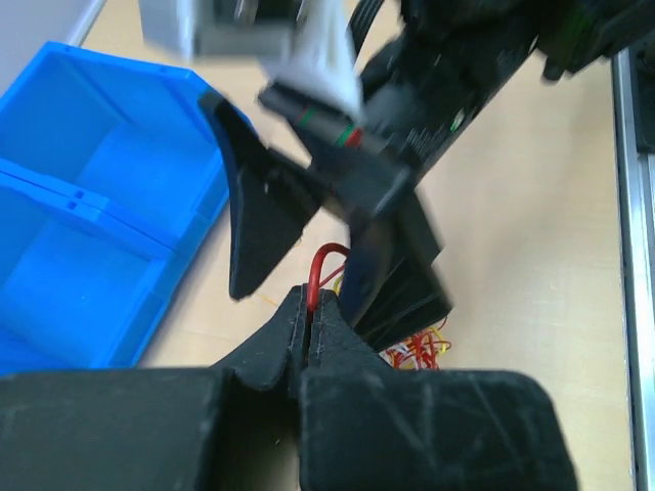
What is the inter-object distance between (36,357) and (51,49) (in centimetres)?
32.2

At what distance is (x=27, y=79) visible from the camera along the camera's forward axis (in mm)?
424

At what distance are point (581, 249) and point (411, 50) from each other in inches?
10.16

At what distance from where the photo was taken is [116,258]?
44.0 centimetres

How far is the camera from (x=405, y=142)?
0.172 m

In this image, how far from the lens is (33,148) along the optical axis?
1.461ft

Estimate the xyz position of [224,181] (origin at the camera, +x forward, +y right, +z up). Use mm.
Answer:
(423, -112, 74)

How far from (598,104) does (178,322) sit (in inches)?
18.58

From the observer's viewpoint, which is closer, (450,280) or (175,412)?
(175,412)

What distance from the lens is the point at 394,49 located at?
0.190 meters

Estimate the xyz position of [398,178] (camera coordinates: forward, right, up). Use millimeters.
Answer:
(132, 22, 24)

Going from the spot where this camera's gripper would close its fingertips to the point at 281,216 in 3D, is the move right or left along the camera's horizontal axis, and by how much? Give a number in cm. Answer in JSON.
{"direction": "left", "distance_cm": 2.3}

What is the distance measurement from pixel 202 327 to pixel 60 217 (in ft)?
0.623

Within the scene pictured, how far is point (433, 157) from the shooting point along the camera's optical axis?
18.9 centimetres

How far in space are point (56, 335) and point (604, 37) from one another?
0.511 metres

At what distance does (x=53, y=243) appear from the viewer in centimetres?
46.7

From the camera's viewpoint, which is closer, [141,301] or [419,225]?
[419,225]

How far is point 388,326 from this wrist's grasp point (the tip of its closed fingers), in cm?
6.4

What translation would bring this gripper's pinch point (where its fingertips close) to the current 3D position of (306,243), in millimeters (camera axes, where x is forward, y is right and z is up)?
(253, -18, 24)

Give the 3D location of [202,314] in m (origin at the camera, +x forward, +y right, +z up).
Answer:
(0.396, -0.127, -0.063)

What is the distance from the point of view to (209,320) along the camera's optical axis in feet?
1.286

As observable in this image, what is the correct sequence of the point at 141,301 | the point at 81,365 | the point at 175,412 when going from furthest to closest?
the point at 81,365
the point at 141,301
the point at 175,412

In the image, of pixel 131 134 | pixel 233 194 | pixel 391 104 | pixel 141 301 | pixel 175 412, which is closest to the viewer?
pixel 175 412

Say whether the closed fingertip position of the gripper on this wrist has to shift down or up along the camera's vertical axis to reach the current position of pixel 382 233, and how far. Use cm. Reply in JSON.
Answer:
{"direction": "up", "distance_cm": 2.2}

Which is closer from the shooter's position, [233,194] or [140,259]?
[233,194]

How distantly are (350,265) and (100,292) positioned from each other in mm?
367

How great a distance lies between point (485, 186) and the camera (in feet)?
1.270
